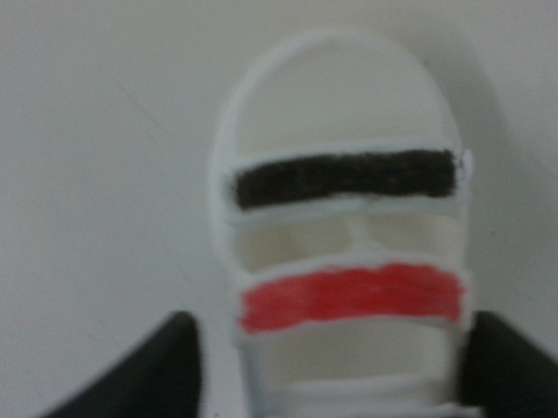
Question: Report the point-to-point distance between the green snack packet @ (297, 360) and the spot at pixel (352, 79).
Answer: no green snack packet in view

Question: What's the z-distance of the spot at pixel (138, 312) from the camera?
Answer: 12.7 centimetres

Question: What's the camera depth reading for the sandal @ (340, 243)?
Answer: 8.8 centimetres

